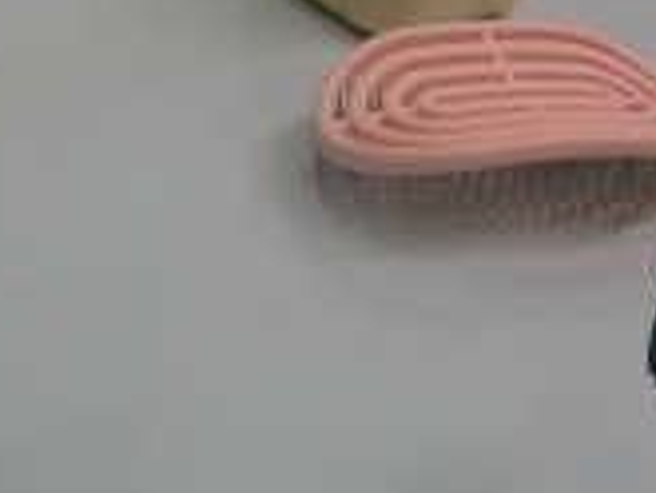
<question>The point at <347, 33> vs the point at <494, 443>: how much deeper into the scene is the first, in centimetres?</question>
<answer>approximately 13.8 centimetres</answer>
<question>I want to know how far the point at <431, 320> is from the camera. Give it in centimetres.</question>
<answer>approximately 23.7 centimetres</answer>
<question>How far away from the viewer does the point at <578, 407> sit, in centimetres?</question>
<answer>approximately 22.2 centimetres</answer>
<question>For this image, is the point at <192, 228> less than 54 centimetres away from the camera? Reply YES or NO.</question>
<answer>YES</answer>
<question>Guess how far the point at <343, 355> is from the lens. Give it in centimetres.</question>
<answer>approximately 22.3 centimetres</answer>
<question>How far away does the point at <451, 304> sit from the point where this was shot, in centimetres?</question>
<answer>approximately 24.2 centimetres</answer>
<question>Estimate the real-world distance between the point at <494, 443> and the point at <451, 304>. Give it in centimetres.</question>
<answer>approximately 4.3 centimetres</answer>
<question>Between the point at <578, 407> and the point at <343, 355>, how far is it, in centimetres?</question>
<answer>approximately 5.5 centimetres</answer>
